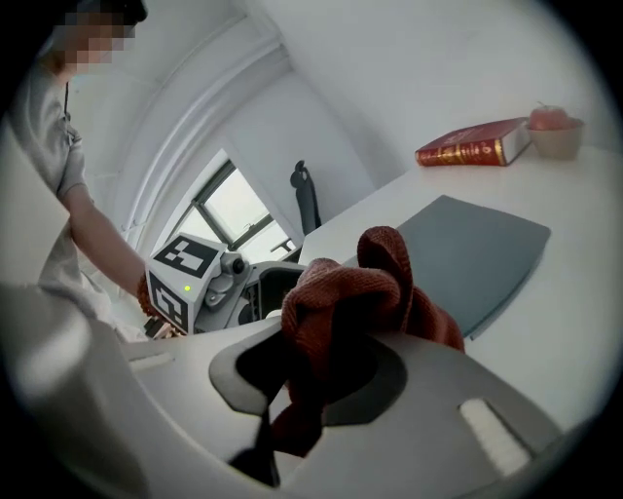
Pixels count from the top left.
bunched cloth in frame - YES.
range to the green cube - Not in the image.
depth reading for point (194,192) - 165cm.
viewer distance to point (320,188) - 143cm.
